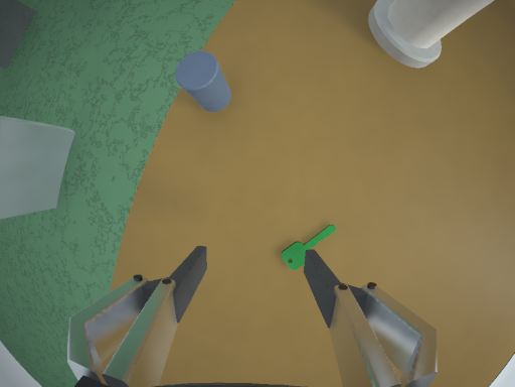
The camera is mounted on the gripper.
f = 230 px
Does the end effector need a leftward or rightward shift to align with the surface at (453, 38)? Return JSON.
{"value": "right"}
For the hand to aim right at the cylinder near (203, 81), up or down according to its camera? Return JSON.
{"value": "up"}
Where is the cylinder near (203, 81) left-right relative to the gripper fingers, and how far? Answer in mm. Return JSON. Use signs: + is left.
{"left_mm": 34}
How far must the end effector move forward until its tips are level with the surface at (173, 382)? Answer in mm. Return JSON.
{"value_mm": 50}
gripper pushed 100 millimetres where it points... still short of the key near (299, 248)? Return JSON.
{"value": false}
left/right + up/down from the gripper axis to the surface at (454, 53)
Answer in mm. Return JSON. Use signs: + is left and down.
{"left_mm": -250, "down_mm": -220}
